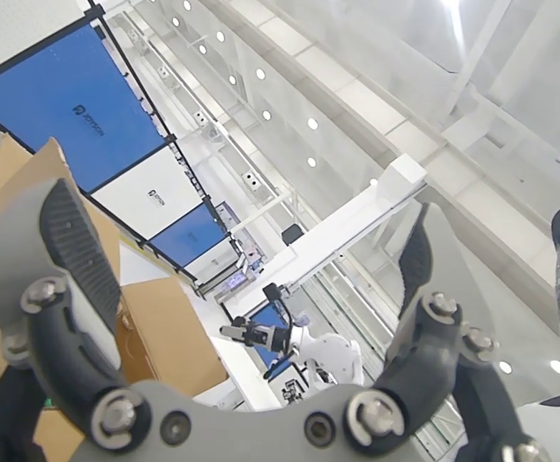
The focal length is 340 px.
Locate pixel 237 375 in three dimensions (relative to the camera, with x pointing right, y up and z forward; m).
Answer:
(-0.227, -0.772, 1.908)

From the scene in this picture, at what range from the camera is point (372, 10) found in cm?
531.4

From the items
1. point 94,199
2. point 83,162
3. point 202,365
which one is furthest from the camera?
point 94,199

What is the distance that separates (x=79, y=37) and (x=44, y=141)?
0.910 metres

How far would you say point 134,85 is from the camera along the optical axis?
260.4cm

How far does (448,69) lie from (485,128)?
1.107 meters

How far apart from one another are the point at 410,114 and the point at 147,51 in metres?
6.118

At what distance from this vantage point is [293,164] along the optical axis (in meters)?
8.169

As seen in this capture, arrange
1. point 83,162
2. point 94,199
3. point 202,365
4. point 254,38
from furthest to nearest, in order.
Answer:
point 254,38 > point 94,199 > point 83,162 > point 202,365

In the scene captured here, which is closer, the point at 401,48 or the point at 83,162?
the point at 83,162

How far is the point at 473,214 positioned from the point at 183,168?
4720 mm

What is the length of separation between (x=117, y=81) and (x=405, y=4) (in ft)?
15.058

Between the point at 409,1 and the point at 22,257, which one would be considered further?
the point at 409,1

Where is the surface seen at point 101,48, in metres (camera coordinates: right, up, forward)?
(-1.252, 1.275, 2.147)

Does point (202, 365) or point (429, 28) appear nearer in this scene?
point (202, 365)

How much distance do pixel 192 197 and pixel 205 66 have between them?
5324 millimetres

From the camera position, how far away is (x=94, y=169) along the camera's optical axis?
9.749ft

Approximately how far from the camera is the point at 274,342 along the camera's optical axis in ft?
2.518

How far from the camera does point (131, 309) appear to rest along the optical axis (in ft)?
1.978

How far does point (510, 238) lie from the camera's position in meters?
5.665

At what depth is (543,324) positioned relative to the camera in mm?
6247

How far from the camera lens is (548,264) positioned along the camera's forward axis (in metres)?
5.519

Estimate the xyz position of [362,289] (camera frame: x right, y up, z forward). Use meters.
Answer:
(1.779, -1.256, 7.824)
